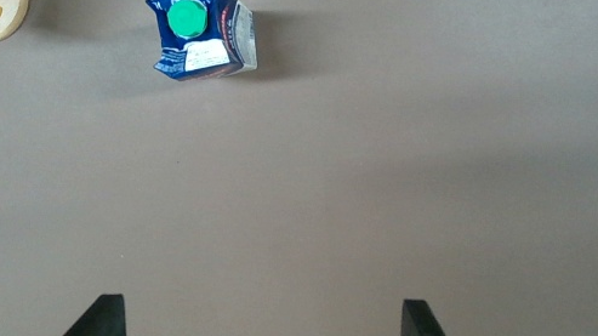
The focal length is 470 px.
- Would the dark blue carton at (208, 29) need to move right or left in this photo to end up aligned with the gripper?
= right
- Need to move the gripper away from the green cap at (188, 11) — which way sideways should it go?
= right
